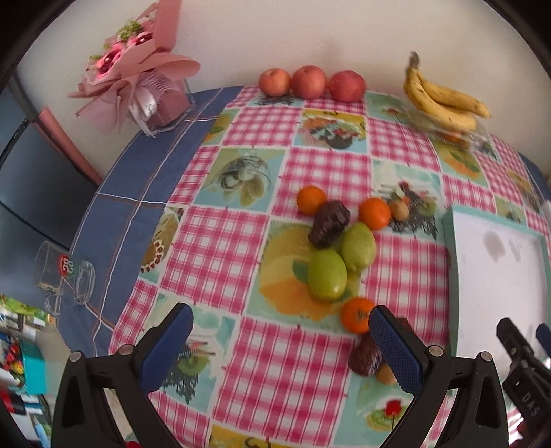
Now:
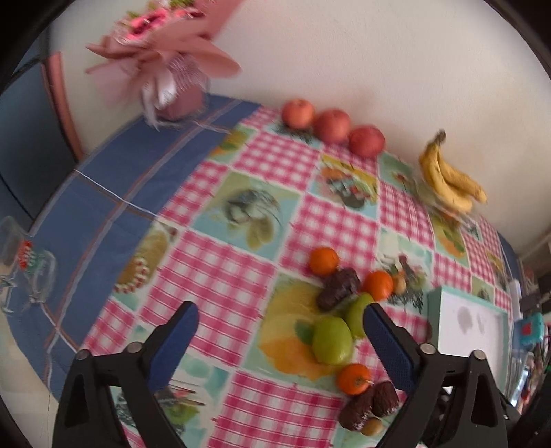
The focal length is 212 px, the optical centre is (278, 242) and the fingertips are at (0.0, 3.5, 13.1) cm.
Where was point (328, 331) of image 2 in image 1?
[319, 264]
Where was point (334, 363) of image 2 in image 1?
[330, 297]
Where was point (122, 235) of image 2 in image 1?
[141, 227]
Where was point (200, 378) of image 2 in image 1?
[211, 328]
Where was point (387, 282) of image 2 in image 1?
[382, 208]
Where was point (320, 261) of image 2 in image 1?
[304, 199]
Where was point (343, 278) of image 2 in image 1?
[327, 210]
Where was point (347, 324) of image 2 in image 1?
[339, 254]
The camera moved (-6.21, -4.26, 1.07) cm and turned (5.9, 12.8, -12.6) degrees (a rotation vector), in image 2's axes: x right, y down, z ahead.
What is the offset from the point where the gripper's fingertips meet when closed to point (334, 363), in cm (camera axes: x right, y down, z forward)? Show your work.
In image 1: (330, 297)
Lens distortion: too large to triangulate
Depth by eye ≈ 17.7 cm
Right of the camera ≈ 5.4 cm
Down from the camera ≈ 11.7 cm
From the fingertips = (right, down, depth) - fingertips = (5.4, 11.7, 17.7) - (0.0, 3.5, 13.1) = (5.4, 8.2, 4.6) cm
Would closing now pinch that exact spot? no
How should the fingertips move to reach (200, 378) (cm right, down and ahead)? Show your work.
In image 1: (211, 328)
Lens distortion: too large to triangulate
Depth by eye ≈ 16.9 cm
Right of the camera ≈ -7.8 cm
Down from the camera ≈ 13.5 cm
From the fingertips = (right, down, depth) - fingertips = (-7.8, 13.5, 16.9) - (0.0, 3.5, 13.1) = (-7.8, 10.0, 3.8) cm
Would closing now pinch that exact spot? no
